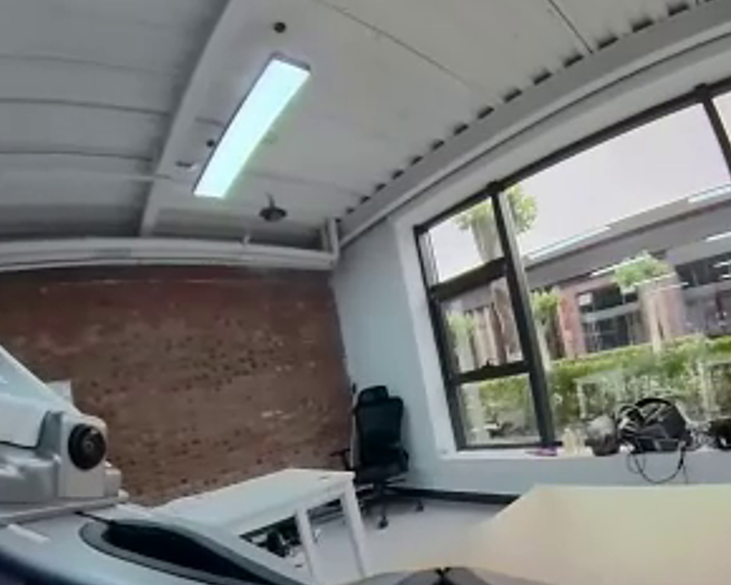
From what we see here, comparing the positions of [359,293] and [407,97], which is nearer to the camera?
[407,97]

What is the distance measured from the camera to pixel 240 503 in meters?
1.347

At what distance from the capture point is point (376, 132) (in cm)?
272.6

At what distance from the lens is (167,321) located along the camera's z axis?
3129mm

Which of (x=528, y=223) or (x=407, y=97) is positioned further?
(x=528, y=223)

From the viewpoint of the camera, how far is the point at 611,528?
47.1 cm

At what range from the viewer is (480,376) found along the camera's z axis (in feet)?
9.924

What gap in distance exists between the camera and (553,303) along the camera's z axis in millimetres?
2585

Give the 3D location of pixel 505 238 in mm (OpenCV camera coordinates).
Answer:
(1072, -455, 2859)

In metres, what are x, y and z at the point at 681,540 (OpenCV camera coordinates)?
(0.463, 0.354, 0.352)

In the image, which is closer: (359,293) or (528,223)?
(528,223)

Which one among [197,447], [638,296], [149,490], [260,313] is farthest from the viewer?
[260,313]

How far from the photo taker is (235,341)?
3.431 m

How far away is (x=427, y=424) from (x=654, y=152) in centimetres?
272.1

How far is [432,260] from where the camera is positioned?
3.510 m

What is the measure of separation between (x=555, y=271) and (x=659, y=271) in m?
0.751

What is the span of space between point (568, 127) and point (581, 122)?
0.090 meters

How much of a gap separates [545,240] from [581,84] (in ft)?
3.662

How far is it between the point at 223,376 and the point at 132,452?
967 mm

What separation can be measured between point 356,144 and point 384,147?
22.1cm

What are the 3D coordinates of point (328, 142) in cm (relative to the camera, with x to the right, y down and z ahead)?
(-27.7, -107.4, 276.8)

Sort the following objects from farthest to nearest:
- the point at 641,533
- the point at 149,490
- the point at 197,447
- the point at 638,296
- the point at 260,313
the point at 260,313
the point at 197,447
the point at 149,490
the point at 638,296
the point at 641,533

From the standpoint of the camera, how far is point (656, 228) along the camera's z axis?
6.635 ft
